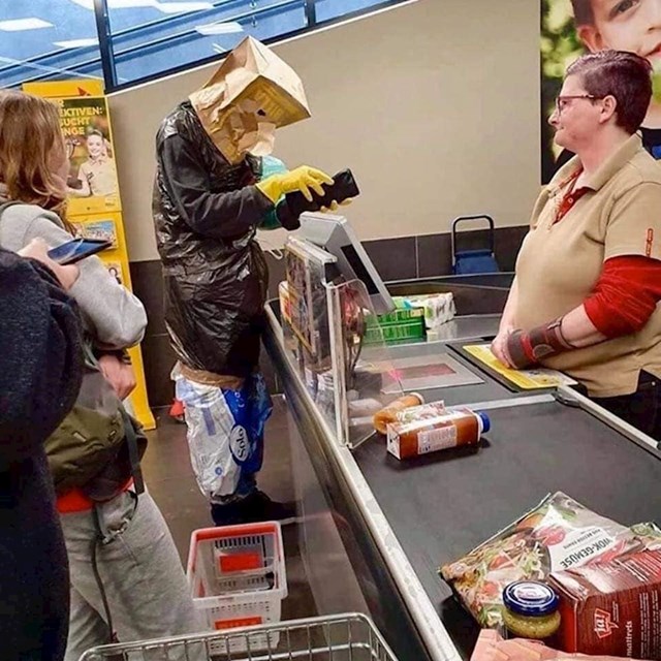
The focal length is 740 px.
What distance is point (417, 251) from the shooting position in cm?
460

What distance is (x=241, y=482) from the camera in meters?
2.85

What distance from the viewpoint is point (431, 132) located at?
4.47 meters

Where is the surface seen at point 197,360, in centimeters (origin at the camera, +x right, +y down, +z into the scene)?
(-49, 11, 269)

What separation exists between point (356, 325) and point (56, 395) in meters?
0.70

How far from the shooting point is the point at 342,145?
4.43 metres

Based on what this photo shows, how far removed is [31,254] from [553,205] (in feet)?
4.83

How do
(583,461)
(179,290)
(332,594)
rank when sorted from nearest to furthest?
(583,461)
(332,594)
(179,290)

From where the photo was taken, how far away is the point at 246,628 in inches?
40.2

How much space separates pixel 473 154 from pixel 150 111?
196 cm

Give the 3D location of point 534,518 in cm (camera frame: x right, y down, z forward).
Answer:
(27, 25, 96)

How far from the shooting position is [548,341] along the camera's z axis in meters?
1.80

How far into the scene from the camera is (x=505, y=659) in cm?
71

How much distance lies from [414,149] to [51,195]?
131 inches

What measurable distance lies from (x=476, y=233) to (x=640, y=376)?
9.74 ft

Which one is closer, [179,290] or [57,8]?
[179,290]

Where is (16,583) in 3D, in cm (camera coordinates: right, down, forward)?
(-41, 33, 95)

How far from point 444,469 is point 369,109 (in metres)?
3.47

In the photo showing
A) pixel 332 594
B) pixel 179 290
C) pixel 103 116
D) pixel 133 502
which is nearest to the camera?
pixel 133 502

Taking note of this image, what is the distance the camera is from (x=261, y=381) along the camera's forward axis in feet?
9.40

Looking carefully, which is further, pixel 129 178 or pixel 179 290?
pixel 129 178

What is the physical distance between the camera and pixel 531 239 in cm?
205

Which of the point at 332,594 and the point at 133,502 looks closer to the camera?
the point at 133,502
